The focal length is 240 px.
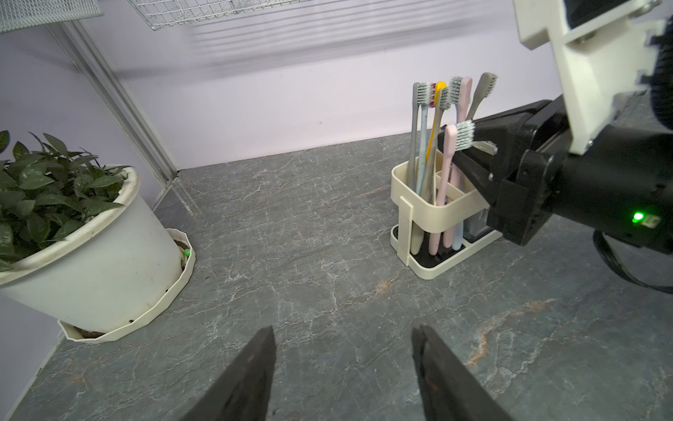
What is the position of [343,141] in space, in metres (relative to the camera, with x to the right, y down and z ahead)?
(0.010, -0.156, 0.599)

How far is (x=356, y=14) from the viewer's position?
17.93 inches

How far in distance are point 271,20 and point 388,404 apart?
1.907 ft

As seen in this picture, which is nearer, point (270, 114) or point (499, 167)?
point (499, 167)

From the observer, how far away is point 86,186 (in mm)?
246

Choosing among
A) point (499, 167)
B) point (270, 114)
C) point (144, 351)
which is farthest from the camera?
point (270, 114)

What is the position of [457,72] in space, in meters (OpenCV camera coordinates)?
(0.263, -0.281, 0.526)

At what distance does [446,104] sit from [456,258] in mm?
181

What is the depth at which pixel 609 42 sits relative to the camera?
0.390 feet

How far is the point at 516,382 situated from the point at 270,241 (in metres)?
0.33

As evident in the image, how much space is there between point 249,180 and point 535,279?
0.50 metres

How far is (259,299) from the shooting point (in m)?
0.31

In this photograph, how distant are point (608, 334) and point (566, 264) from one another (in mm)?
77

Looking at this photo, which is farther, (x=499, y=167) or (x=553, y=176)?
(x=499, y=167)

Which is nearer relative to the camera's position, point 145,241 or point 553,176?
point 553,176

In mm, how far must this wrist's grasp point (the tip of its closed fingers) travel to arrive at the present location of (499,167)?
149

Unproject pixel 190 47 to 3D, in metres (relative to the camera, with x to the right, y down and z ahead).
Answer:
(-0.293, -0.295, 0.464)

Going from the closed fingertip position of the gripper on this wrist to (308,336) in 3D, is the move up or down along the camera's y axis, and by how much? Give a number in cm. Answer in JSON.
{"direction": "down", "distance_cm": 8.6}

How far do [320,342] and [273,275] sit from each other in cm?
11.2

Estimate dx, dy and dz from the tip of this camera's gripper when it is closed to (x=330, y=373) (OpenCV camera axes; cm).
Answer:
(-0.9, 10.7, 14.5)

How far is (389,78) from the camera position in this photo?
20.67 inches

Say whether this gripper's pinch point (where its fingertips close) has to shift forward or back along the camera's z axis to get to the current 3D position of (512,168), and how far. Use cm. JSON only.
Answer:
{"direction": "forward", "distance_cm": 6.2}

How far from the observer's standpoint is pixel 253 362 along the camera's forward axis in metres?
0.08

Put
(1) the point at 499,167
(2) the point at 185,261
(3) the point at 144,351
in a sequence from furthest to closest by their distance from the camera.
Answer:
1. (2) the point at 185,261
2. (3) the point at 144,351
3. (1) the point at 499,167

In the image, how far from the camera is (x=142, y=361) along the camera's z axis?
27.2 centimetres

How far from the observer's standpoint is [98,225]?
9.02 inches

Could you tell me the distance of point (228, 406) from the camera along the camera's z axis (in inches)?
2.48
